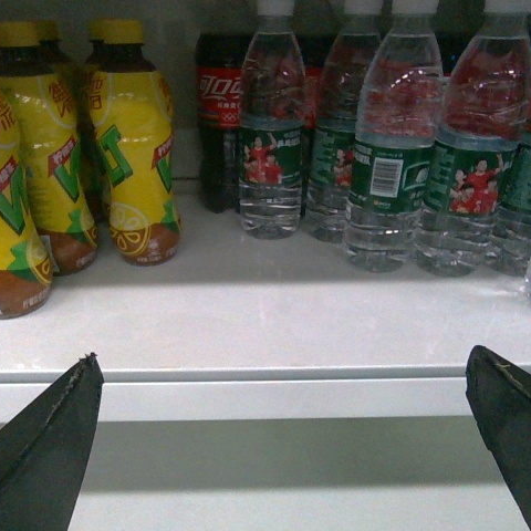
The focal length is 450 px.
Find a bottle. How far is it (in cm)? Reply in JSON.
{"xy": [492, 74], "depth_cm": 32.1}
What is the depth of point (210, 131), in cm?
47.5
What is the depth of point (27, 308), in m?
0.348
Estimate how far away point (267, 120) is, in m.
0.406
